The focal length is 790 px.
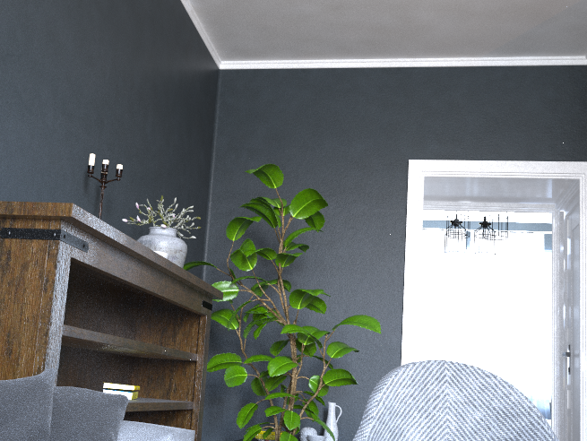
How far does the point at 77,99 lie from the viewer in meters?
3.31

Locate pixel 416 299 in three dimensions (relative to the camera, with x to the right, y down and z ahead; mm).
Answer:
(789, 514, 5192)

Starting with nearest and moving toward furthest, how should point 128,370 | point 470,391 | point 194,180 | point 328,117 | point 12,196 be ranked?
point 470,391 → point 12,196 → point 128,370 → point 194,180 → point 328,117

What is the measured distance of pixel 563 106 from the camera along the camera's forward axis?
5362 millimetres

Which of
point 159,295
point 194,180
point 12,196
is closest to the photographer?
point 12,196

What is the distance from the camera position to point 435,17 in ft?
16.3

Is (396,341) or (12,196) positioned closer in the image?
(12,196)

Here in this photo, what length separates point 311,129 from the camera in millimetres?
5565

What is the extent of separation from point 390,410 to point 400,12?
3.43 metres

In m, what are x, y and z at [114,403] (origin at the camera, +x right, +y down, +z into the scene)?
(-0.41, 0.41, 1.76)

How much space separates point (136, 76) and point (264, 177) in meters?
0.89

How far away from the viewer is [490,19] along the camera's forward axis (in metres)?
4.94

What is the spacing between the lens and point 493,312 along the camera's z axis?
31.4 ft

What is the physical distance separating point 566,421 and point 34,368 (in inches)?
180

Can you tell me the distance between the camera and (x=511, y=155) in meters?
5.34

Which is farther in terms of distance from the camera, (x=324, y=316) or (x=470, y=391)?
(x=324, y=316)

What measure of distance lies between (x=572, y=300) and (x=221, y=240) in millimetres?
2527

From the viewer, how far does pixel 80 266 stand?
3150 mm

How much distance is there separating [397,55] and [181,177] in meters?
1.75

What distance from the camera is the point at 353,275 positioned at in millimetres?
5301

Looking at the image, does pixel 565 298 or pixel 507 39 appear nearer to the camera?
pixel 507 39

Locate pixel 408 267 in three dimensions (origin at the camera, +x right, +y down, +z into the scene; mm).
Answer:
(742, 307, 5228)

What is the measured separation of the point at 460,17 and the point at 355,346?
7.06 ft
